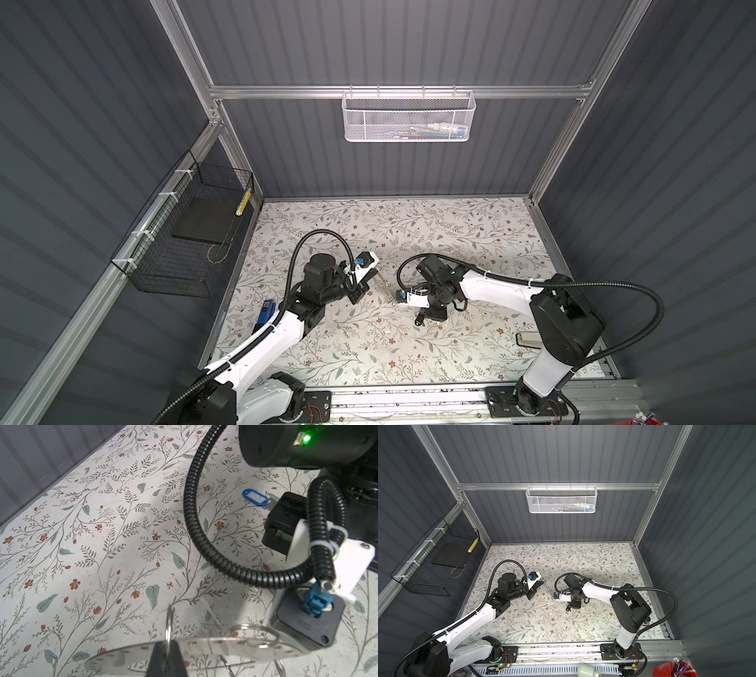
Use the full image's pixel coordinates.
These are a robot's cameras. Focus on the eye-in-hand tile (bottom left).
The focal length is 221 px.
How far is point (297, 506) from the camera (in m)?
0.212
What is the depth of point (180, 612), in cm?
28.3
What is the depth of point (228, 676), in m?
0.233
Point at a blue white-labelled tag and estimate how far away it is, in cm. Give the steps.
Location: (254, 497)
Edge pixels: (243, 491), (267, 504)
Span in pixels = sqrt((267 - 243)^2 + (504 - 491)^2) = 27 px
Real span ≈ 4.7 cm
Distance = focal length * real span / span in pixels = 221 * 4.7 / 27 = 38.5 cm
